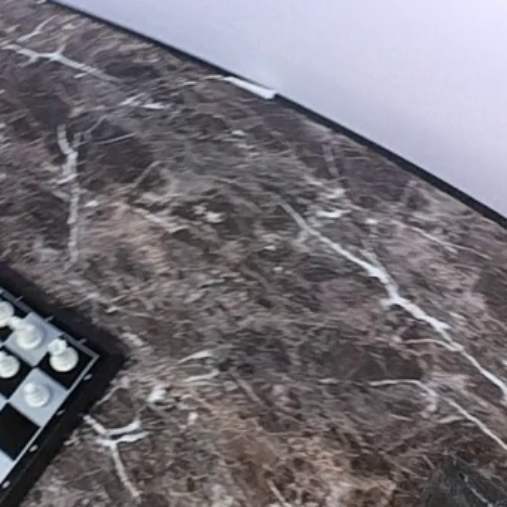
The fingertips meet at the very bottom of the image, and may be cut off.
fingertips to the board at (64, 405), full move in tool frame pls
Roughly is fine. left by 0.10 m, then down by 0.16 m, then forward by 0.18 m
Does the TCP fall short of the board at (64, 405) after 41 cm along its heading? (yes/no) no
